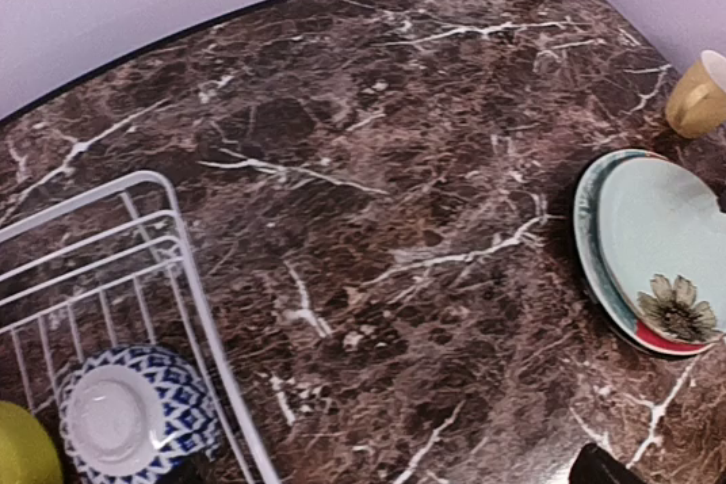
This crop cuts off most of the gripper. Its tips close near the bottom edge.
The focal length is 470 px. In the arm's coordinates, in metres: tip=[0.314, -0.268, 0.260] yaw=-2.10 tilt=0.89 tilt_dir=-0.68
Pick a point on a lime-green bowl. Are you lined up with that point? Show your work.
Lime-green bowl: at (11, 471)
Spot straight below the gripper: (331, 455)
Gap right in the picture ≈ -0.215 m
Gap up in the picture ≈ -0.039 m
Picture right, in the arm's axes = (cos(yaw), sin(yaw)) = (cos(-2.10), sin(-2.10)) = (-0.505, -0.863)
Picture up, in the arm's axes = (-sin(yaw), cos(yaw)) = (0.863, -0.505)
Move = gap right × picture right + gap up × picture up = -0.215 × (-0.505, -0.863) + (-0.039) × (0.863, -0.505) = (0.075, 0.205) m
Target = tip + move = (0.314, -0.268) + (0.075, 0.205) = (0.389, -0.063) m
Distance to move = √(0.075² + 0.205²) = 0.218 m
Lined up (within 0.02 m)? 0.218 ≥ 0.02, so no
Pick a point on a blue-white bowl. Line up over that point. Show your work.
Blue-white bowl: at (138, 407)
Spot straight below the gripper: (331, 455)
Gap right in the picture ≈ -0.119 m
Gap up in the picture ≈ 0.020 m
Picture right, in the arm's axes = (cos(yaw), sin(yaw)) = (cos(-2.10), sin(-2.10)) = (-0.505, -0.863)
Picture up, in the arm's axes = (-sin(yaw), cos(yaw)) = (0.863, -0.505)
Move = gap right × picture right + gap up × picture up = -0.119 × (-0.505, -0.863) + 0.020 × (0.863, -0.505) = (0.077, 0.093) m
Target = tip + move = (0.314, -0.268) + (0.077, 0.093) = (0.391, -0.175) m
Distance to move = √(0.077² + 0.093²) = 0.121 m
Lined up to begin with (within 0.02 m)? 0.121 ≥ 0.02, so no
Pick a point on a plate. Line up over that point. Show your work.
Plate: at (661, 223)
Spot straight below the gripper: (331, 455)
Gap right in the picture ≈ 0.312 m
Gap up in the picture ≈ 0.193 m
Picture right, in the arm's axes = (cos(yaw), sin(yaw)) = (cos(-2.10), sin(-2.10)) = (-0.505, -0.863)
Picture up, in the arm's axes = (-sin(yaw), cos(yaw)) = (0.863, -0.505)
Move = gap right × picture right + gap up × picture up = 0.312 × (-0.505, -0.863) + 0.193 × (0.863, -0.505) = (0.009, -0.367) m
Target = tip + move = (0.314, -0.268) + (0.009, -0.367) = (0.323, -0.635) m
Distance to move = √(0.009² + (-0.367)²) = 0.367 m
Lined up to begin with (within 0.02 m)? 0.367 ≥ 0.02, so no
